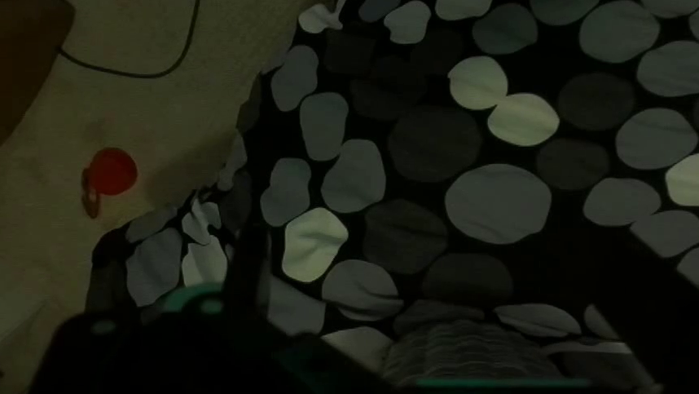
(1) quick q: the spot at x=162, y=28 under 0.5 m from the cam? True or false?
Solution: false
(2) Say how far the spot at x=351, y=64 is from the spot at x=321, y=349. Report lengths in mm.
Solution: 547 mm
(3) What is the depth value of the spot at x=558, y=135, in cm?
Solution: 50.4 cm
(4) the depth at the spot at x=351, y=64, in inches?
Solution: 24.4 in
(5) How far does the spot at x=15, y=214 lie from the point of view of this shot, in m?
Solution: 1.612 m
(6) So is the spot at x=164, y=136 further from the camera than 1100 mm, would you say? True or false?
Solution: true
